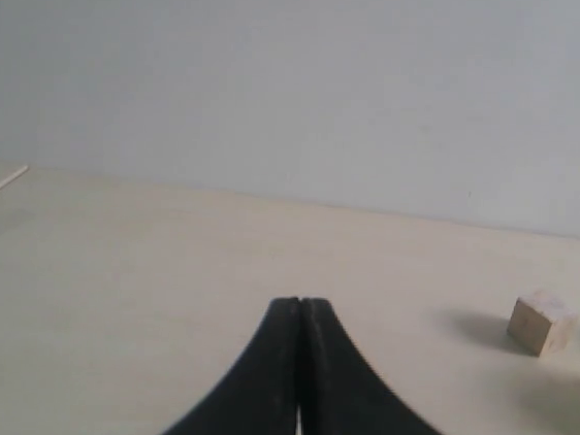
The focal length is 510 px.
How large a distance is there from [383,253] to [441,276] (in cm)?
7.2

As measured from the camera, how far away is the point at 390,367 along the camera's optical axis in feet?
1.42

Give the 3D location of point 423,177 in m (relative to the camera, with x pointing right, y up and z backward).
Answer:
(0.177, 0.053, -0.667)

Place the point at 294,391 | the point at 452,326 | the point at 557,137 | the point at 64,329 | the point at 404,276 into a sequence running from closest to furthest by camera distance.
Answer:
the point at 294,391 < the point at 64,329 < the point at 452,326 < the point at 404,276 < the point at 557,137

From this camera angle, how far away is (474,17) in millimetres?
571

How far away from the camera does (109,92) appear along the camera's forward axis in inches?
25.01

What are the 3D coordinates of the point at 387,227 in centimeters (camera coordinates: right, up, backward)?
(12.8, -1.3, -66.5)

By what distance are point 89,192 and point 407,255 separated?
40.6cm

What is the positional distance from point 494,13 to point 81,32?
47.9 centimetres

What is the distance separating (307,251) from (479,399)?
24.3cm

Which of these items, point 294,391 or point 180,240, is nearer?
point 294,391

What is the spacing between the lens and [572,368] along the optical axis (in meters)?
0.46

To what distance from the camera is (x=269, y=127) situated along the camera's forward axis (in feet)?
2.12

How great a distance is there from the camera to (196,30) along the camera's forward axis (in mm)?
594

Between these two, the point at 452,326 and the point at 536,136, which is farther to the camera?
the point at 536,136

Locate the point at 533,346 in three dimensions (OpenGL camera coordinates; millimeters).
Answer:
(223, -119, -471)

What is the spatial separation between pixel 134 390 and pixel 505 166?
515mm

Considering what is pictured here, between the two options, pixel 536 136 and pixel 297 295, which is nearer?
pixel 297 295

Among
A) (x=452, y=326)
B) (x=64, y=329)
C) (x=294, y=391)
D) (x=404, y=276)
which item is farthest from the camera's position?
(x=404, y=276)

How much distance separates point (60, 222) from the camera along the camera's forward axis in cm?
58.0

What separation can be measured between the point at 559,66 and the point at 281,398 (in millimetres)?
639

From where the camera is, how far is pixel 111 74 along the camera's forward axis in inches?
24.59

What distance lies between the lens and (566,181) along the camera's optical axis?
66.0 centimetres
